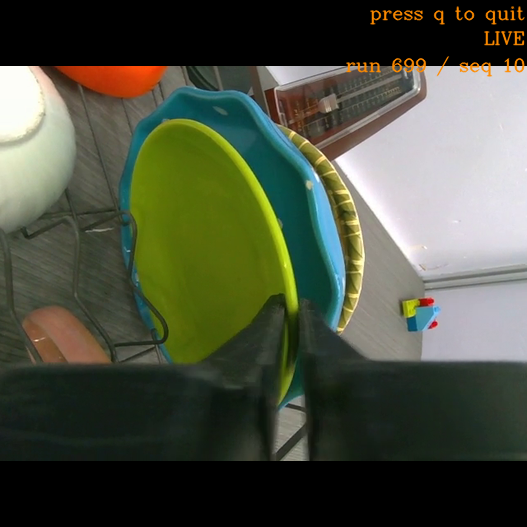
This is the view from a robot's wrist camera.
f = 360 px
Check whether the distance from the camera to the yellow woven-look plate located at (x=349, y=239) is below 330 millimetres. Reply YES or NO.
YES

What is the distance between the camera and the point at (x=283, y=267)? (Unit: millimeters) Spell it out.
One hundred twenty-eight millimetres

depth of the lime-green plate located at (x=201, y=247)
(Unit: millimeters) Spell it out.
One hundred eighty-nine millimetres

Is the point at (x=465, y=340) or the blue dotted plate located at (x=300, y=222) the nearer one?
The blue dotted plate located at (x=300, y=222)

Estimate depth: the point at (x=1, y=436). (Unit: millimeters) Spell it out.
Thirty-two millimetres

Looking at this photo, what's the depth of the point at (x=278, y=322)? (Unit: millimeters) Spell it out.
One hundred thirteen millimetres

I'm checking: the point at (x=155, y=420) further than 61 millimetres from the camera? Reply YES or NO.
NO

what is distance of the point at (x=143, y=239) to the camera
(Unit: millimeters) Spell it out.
Two hundred twenty-three millimetres

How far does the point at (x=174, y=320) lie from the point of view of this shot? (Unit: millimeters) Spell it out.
Two hundred nineteen millimetres

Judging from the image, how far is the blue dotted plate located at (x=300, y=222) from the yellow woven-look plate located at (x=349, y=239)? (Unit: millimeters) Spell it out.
Sixty millimetres

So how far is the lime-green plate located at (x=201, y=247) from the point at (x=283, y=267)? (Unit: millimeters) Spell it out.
Seventy-three millimetres

